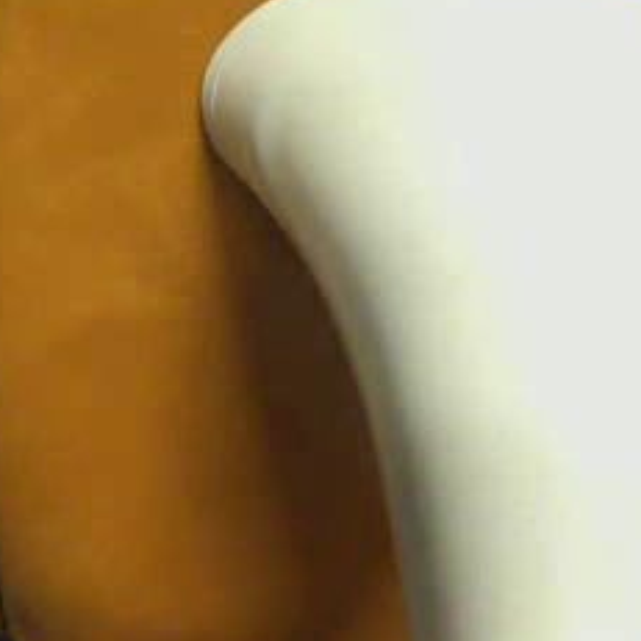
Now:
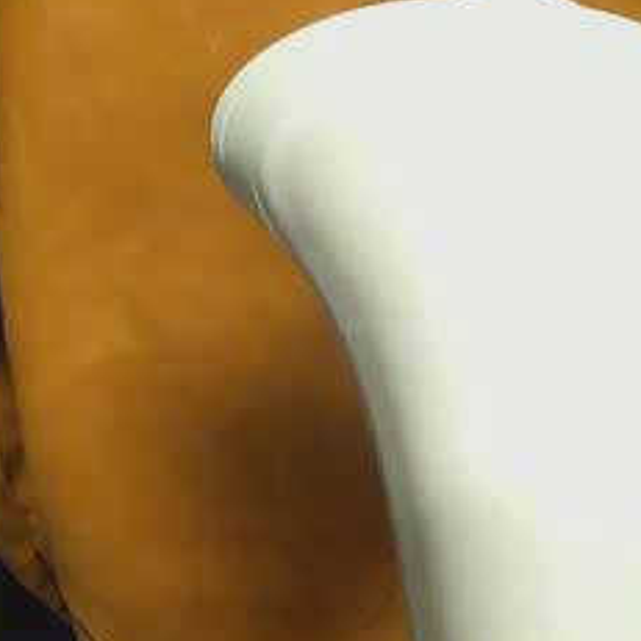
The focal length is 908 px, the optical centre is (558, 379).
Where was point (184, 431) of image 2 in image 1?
[202, 434]
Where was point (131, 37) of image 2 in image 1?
out of view
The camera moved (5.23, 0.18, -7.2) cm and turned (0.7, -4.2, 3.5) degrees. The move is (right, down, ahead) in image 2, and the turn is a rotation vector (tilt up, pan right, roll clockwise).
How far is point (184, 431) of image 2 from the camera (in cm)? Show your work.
Match in image 1: (202, 434)
Lens distortion: too large to triangulate
Estimated depth ≈ 26.0 cm
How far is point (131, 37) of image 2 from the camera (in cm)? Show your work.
Match in image 1: out of view, so can't triangulate
Estimated depth ≈ 21.1 cm
